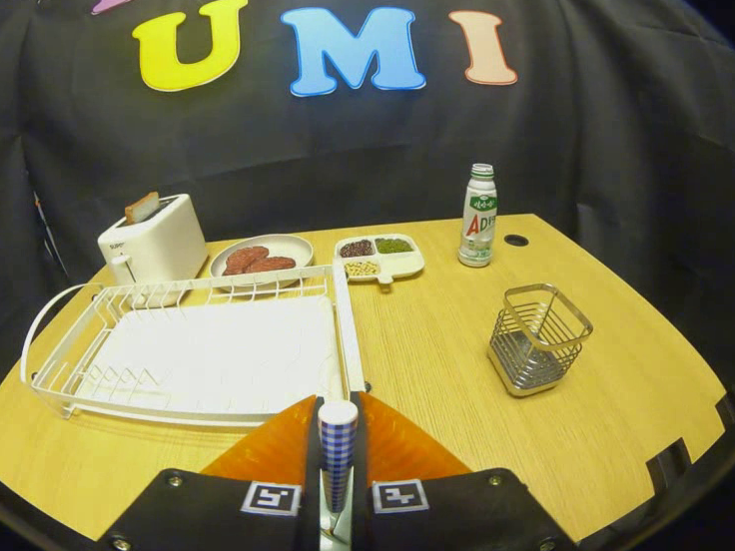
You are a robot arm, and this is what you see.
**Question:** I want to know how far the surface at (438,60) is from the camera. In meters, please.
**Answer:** 0.681 m

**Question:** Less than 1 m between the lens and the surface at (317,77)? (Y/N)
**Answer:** Y

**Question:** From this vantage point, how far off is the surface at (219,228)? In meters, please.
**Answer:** 0.766 m

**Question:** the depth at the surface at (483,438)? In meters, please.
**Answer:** 0.263 m

